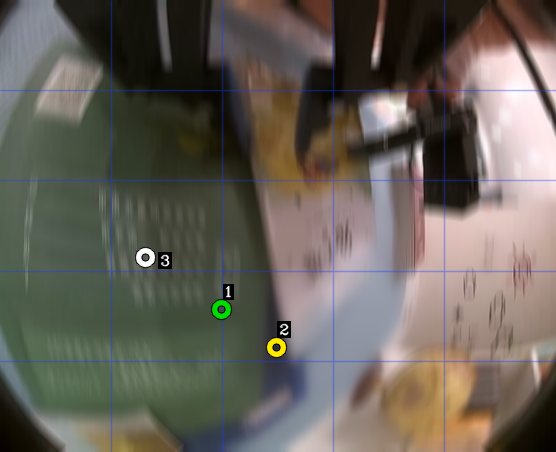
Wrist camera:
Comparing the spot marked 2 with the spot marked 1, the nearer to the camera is the spot marked 1.
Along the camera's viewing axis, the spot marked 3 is 0.104 m out.
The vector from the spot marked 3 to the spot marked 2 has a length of 0.138 m.
